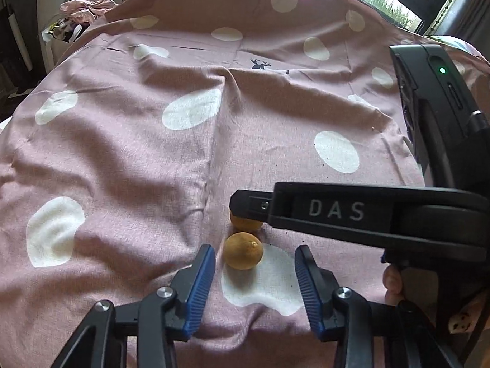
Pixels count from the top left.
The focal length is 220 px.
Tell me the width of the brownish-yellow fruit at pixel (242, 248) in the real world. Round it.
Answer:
1 in
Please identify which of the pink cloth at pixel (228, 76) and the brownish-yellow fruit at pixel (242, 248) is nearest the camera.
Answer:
the brownish-yellow fruit
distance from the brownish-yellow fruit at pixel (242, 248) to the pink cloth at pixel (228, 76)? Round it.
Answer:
8 in
